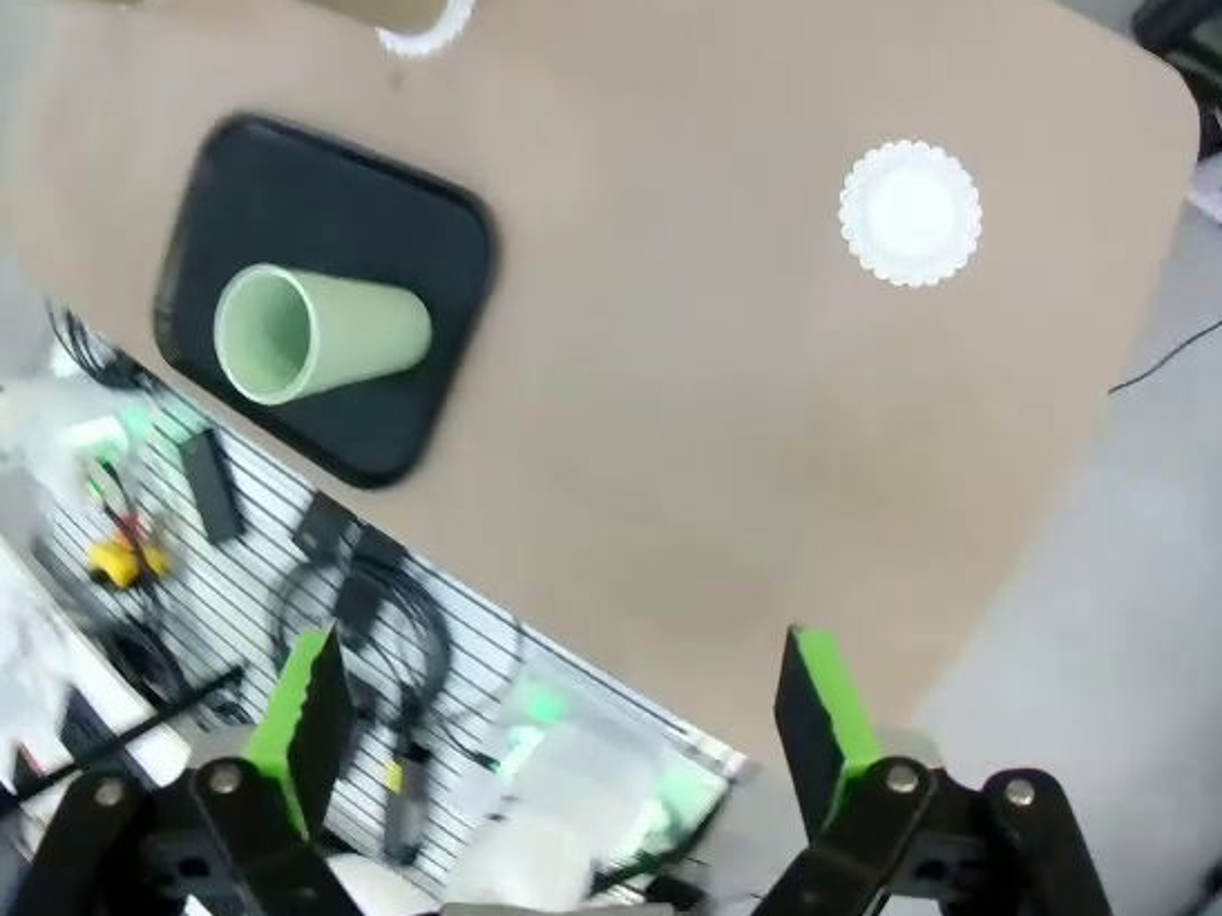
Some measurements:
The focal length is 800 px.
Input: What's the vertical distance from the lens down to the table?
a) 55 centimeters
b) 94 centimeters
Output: a) 55 centimeters
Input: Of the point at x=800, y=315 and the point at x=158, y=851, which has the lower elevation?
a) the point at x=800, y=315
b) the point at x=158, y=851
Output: a) the point at x=800, y=315
